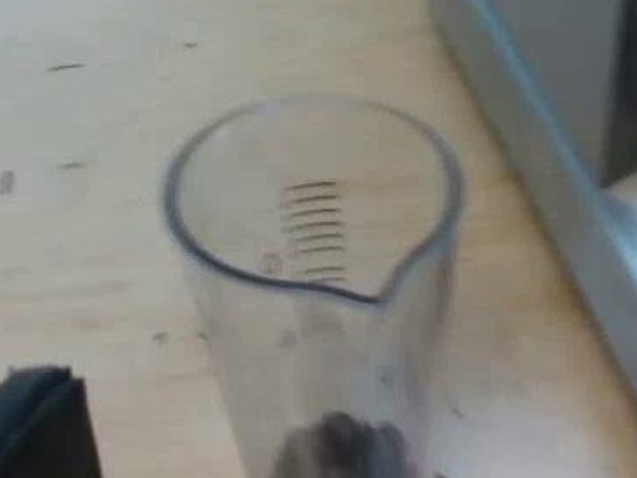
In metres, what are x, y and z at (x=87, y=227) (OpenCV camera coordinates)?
(-0.075, -0.004, 0.347)

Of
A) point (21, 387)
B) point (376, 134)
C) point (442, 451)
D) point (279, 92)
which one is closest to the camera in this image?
point (21, 387)

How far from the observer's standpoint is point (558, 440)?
0.276 metres

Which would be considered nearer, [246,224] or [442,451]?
[246,224]

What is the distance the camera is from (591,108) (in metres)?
0.268

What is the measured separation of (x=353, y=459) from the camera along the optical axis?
20.7 cm

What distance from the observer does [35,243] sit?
343mm

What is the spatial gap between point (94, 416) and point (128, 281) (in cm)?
5.1

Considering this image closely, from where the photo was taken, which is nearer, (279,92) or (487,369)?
(487,369)

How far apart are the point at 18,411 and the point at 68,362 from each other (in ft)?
0.673

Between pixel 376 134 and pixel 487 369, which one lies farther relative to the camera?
pixel 487 369

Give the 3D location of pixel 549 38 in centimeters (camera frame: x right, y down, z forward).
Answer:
(6.5, -5.6, 29.0)

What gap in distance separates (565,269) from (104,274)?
0.143m

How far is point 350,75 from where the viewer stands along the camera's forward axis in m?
0.403

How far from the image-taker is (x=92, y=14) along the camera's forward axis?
444mm

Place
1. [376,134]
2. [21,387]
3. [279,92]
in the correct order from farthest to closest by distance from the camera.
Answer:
[279,92] → [376,134] → [21,387]

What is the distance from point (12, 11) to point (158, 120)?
0.105 metres

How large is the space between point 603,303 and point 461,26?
13.4 cm

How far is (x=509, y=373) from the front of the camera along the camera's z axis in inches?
11.54

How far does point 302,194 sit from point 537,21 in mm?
119

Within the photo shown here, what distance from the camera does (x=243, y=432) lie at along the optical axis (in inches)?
8.43

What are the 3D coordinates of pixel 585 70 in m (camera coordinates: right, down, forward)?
(0.069, -0.044, 0.268)

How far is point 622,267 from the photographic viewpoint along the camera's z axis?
25.9 centimetres
